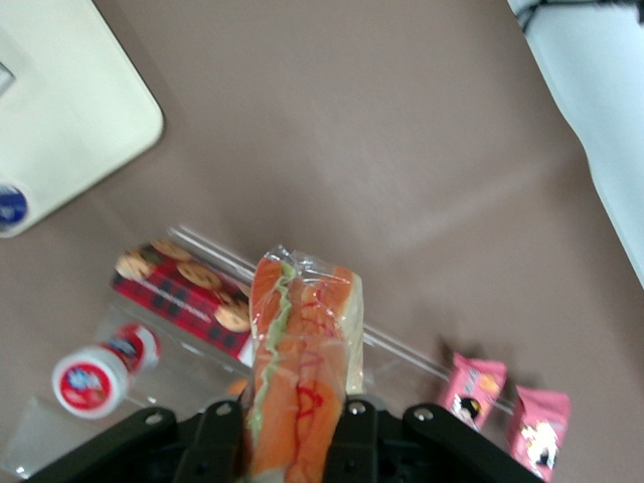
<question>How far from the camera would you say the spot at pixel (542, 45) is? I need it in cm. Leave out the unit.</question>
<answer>42.7</answer>
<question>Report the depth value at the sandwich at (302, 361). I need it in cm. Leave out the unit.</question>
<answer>12.9</answer>
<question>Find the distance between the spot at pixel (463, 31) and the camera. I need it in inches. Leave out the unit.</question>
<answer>17.2</answer>
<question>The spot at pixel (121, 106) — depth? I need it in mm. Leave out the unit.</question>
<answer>452</answer>
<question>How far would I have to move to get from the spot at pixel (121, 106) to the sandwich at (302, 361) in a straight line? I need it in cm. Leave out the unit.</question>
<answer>44.6</answer>
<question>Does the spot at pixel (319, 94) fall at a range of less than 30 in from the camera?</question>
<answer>Yes.</answer>
